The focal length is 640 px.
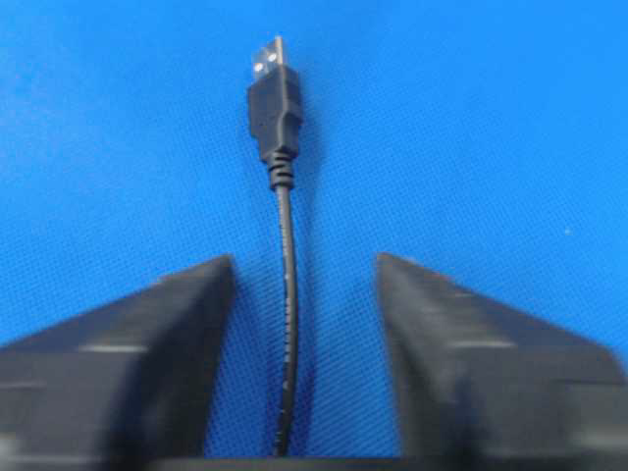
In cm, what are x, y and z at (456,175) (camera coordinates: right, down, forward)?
(4.1, -2.0, 18.0)

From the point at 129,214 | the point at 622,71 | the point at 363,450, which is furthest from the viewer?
the point at 622,71

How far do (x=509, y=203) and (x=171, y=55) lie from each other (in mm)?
108

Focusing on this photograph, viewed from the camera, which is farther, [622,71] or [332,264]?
[622,71]

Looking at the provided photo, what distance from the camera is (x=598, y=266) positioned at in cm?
17.1

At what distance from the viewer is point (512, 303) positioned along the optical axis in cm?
16.6

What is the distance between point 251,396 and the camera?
0.154 m

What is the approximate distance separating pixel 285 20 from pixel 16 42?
82 mm

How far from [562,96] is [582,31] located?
2.6 centimetres

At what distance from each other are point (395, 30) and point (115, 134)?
9.1cm

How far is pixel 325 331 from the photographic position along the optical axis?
0.162 m

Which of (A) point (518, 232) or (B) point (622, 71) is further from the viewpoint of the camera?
(B) point (622, 71)

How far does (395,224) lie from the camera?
17.4 cm

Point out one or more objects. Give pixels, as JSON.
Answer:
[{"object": "wire", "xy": [290, 296]}]

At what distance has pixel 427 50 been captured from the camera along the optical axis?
0.644ft

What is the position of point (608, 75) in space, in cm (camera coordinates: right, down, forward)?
(9.1, -5.2, 19.4)

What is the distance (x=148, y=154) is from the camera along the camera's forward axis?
0.179m

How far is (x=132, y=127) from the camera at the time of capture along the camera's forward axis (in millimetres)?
182
